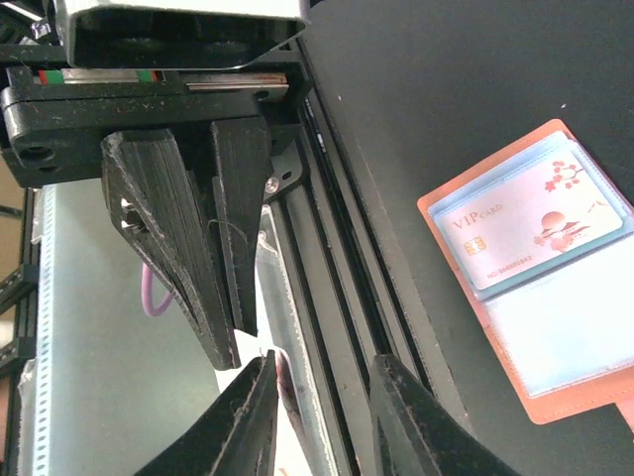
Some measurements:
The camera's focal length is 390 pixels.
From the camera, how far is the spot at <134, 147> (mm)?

106 millimeters

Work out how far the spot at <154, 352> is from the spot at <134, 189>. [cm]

35.7 centimeters

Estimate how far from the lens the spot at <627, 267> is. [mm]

204 millimeters

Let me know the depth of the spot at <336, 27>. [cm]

38.0 centimeters

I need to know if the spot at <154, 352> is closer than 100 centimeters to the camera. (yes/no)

yes

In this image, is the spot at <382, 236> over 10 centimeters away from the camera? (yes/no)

yes

